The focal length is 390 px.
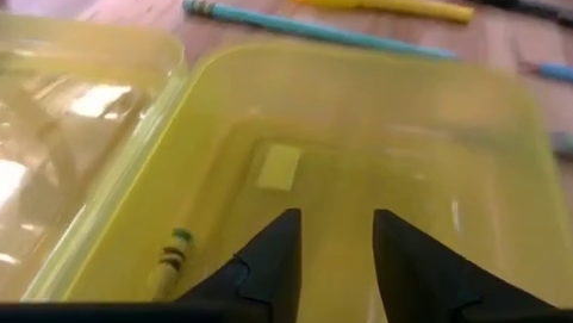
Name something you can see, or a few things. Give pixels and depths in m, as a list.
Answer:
- green crayon [172,258]: 0.144 m

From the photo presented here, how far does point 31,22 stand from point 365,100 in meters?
0.188

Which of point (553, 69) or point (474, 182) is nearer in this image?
point (474, 182)

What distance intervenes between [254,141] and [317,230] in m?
0.054

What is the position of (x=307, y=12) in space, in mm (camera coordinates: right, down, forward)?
(15, -104, 268)

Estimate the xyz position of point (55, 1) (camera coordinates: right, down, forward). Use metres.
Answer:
(-0.145, -0.100, 0.249)

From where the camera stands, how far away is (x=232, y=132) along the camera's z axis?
18.7 cm

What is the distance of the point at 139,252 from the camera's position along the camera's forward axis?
0.468 ft

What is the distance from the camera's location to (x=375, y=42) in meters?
0.246

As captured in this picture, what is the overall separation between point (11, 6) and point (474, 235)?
29.0cm

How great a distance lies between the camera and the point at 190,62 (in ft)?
0.730

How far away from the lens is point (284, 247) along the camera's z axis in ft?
0.263

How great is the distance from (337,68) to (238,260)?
0.423 feet

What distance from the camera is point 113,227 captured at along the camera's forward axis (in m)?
0.151

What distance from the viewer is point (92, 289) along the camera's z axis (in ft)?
0.440

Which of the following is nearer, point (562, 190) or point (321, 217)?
point (321, 217)

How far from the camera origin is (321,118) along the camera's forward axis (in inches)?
7.57

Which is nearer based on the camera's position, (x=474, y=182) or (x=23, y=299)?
(x=23, y=299)
